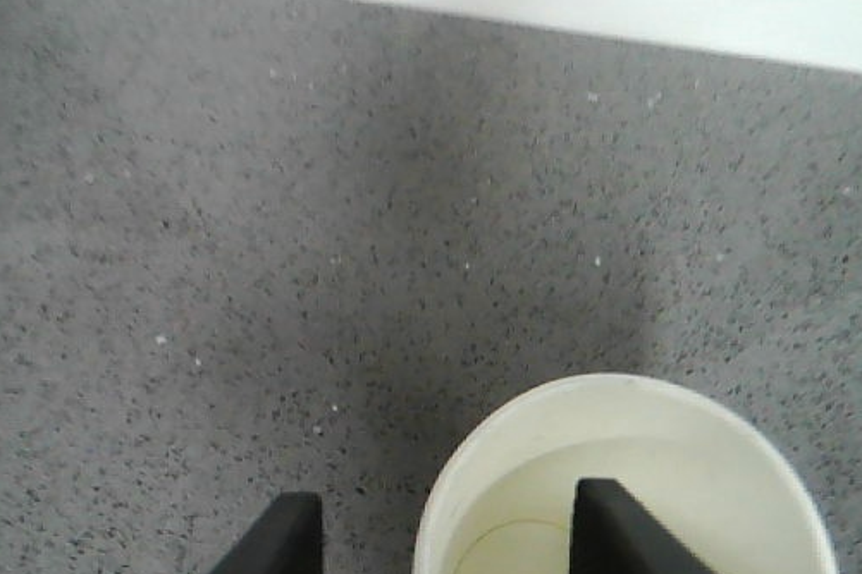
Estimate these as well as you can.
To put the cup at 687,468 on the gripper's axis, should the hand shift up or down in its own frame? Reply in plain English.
In the end effector's frame, pointing straight at the cup at 687,468 requires the gripper to move down.
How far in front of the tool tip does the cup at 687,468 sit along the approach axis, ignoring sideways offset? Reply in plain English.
For the fingertips to be even with the cup at 687,468, the arm must advance 7.6 centimeters.
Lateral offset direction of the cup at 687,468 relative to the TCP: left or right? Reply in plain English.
With the gripper as reference, the cup at 687,468 sits to the right.
